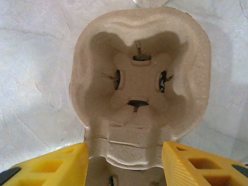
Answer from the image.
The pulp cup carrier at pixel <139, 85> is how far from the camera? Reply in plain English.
The distance from the camera to the pulp cup carrier at pixel <139, 85> comes out to 160 millimeters.

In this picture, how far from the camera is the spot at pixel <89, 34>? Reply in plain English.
Relative to the camera, the spot at pixel <89, 34> sits at a depth of 132 millimeters.

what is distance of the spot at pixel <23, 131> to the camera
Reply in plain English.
The estimated depth of the spot at pixel <23, 131> from the camera is 227 millimeters.

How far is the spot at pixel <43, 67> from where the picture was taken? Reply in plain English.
Measured from the camera, the spot at pixel <43, 67> is 231 millimeters away.

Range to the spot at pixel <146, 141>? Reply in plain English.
By my estimate, the spot at pixel <146, 141> is 112 millimeters from the camera.

